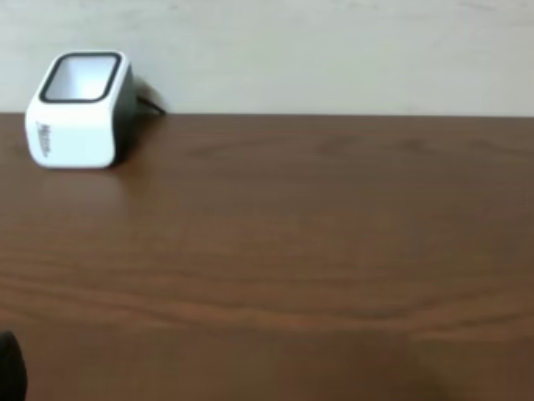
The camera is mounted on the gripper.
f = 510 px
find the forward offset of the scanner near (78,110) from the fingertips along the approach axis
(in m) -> 0.384 meters
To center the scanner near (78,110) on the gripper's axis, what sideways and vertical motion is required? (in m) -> left: 0.183 meters and down: 0.056 meters
